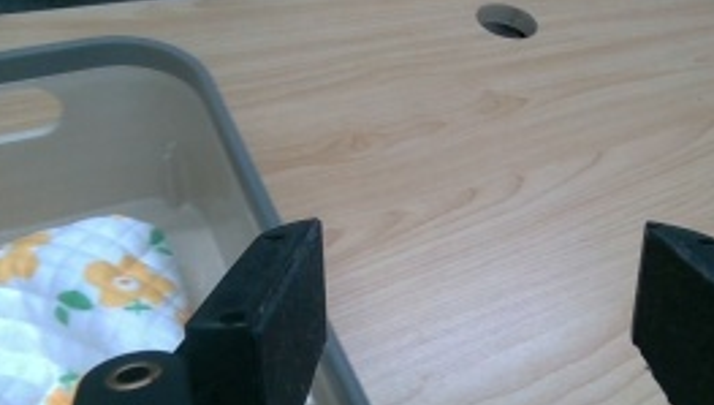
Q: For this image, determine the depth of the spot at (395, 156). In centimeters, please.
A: 34.8cm.
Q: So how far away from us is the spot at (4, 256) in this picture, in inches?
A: 9.0in.
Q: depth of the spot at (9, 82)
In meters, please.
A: 0.243m.
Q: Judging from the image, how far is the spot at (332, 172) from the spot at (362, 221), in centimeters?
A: 3.9cm.
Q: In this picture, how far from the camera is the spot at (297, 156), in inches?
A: 13.5in.
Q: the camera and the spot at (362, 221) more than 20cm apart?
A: Yes.
